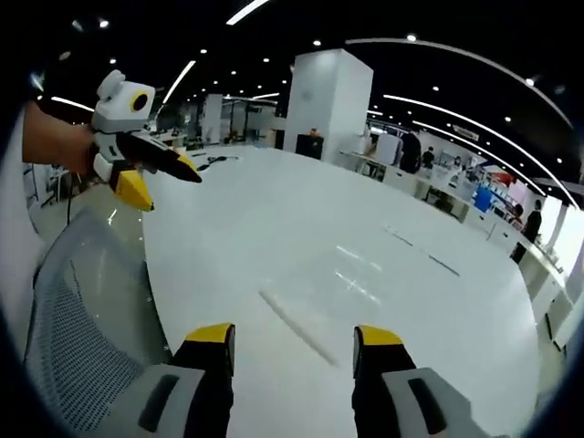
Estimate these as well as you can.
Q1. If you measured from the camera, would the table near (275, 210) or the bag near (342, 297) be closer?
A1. The bag.

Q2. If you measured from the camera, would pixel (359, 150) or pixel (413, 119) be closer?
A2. Pixel (359, 150).

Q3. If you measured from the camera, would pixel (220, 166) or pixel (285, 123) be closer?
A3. Pixel (220, 166).

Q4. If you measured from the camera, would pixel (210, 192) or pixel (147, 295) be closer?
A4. Pixel (147, 295).

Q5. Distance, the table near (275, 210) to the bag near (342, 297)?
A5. 31.9 cm.

